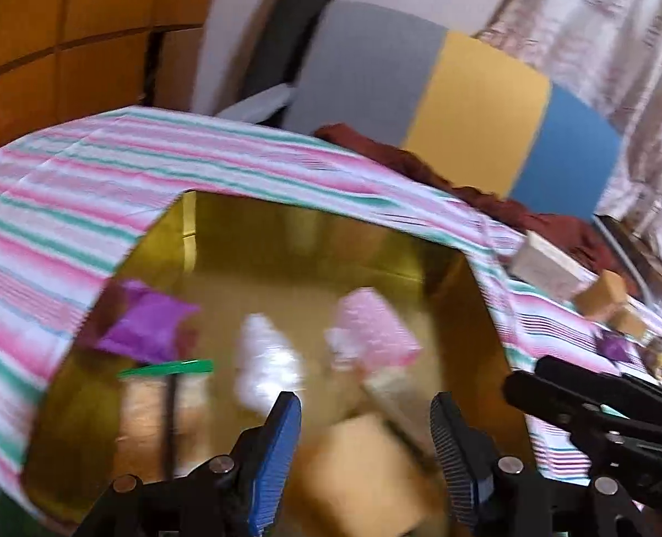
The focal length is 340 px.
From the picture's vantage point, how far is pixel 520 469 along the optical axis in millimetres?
63

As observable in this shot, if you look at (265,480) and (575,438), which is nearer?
(265,480)

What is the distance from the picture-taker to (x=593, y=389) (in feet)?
0.46

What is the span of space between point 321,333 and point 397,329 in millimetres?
60

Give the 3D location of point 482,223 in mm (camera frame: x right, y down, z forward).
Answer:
(232, -74, 486)

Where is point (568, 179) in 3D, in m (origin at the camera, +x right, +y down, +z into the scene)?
(0.793, -0.332, 0.922)

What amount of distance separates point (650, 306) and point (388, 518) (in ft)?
3.27

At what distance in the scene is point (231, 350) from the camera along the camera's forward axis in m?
0.23

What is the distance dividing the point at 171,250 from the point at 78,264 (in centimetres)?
9.6

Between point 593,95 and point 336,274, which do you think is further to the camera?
point 593,95

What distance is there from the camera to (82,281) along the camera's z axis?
0.23 meters

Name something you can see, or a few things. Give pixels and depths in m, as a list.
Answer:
- gold tray [240, 233]: 0.309 m
- tan box [368, 480]: 0.137 m

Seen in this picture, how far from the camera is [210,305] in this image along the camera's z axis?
252 mm

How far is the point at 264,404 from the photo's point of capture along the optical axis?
6.71 inches

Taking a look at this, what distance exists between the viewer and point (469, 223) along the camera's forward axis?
475 mm

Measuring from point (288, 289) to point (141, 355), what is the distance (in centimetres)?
13.8

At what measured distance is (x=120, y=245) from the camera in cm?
27.7

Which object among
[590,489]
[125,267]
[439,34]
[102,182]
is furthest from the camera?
[439,34]
